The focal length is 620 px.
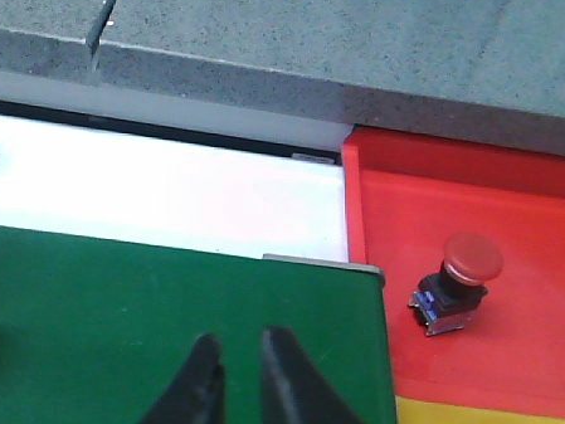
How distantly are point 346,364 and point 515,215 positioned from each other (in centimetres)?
27.7

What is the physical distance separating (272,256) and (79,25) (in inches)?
9.79

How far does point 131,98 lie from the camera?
0.53m

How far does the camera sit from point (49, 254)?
358mm

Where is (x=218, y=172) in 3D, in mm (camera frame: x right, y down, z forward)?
(-55, -34, 531)

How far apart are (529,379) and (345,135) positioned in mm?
236

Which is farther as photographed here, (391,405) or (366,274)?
(366,274)

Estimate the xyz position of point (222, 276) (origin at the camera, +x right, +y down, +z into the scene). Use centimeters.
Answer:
(-3.6, 3.9, 37.0)

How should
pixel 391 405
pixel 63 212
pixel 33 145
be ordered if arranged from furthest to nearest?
pixel 33 145 → pixel 63 212 → pixel 391 405

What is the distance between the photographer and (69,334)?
32.8 cm

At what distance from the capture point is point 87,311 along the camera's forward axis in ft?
1.11

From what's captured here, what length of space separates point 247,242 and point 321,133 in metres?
0.13

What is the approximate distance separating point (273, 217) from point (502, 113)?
197 millimetres

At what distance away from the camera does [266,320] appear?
0.36m

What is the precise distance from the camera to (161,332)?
1.113 feet

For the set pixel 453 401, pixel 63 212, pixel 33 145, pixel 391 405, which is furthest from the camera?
pixel 33 145

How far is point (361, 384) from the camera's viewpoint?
0.34 m

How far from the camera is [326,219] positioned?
51.4 centimetres

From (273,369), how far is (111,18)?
18.04 inches

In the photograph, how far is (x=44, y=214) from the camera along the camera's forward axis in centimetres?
46.5

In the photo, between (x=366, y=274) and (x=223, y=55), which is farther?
(x=223, y=55)

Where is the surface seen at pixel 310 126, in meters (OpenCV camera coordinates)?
(0.024, -0.074, 0.538)

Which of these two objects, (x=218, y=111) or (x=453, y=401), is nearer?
(x=453, y=401)
